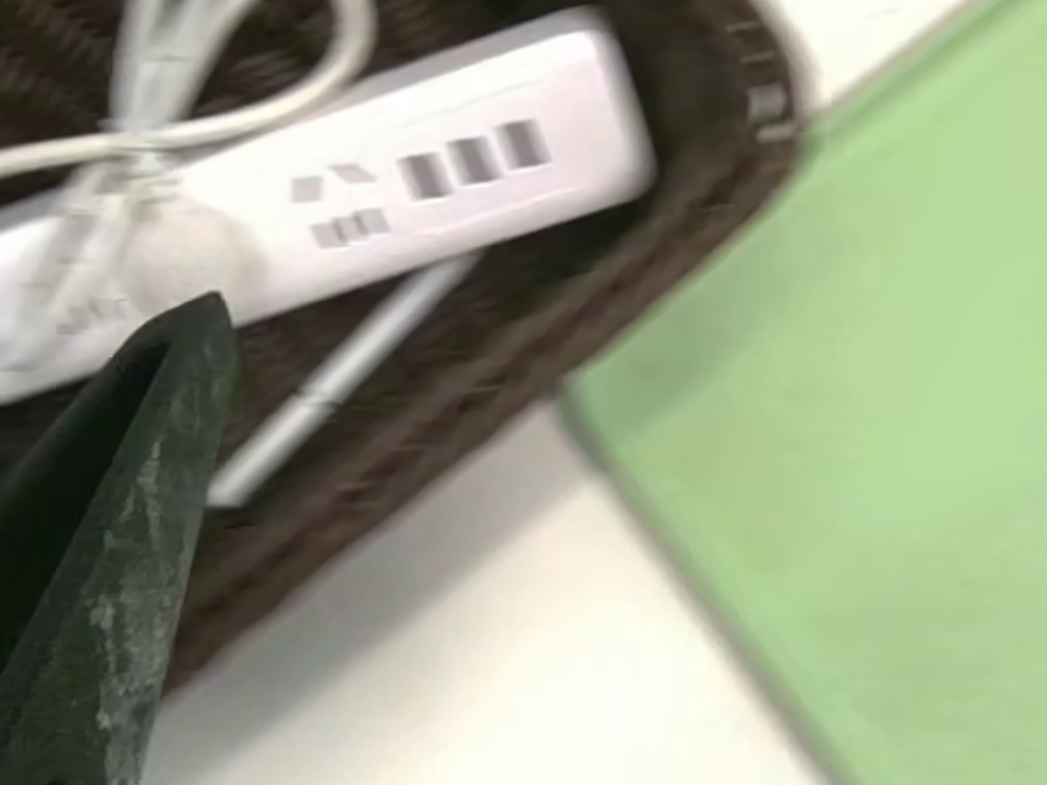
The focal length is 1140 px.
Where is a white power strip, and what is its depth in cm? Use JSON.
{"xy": [481, 145], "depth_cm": 29.7}
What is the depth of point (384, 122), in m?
0.294
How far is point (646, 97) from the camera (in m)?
0.309
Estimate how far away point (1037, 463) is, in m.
0.330
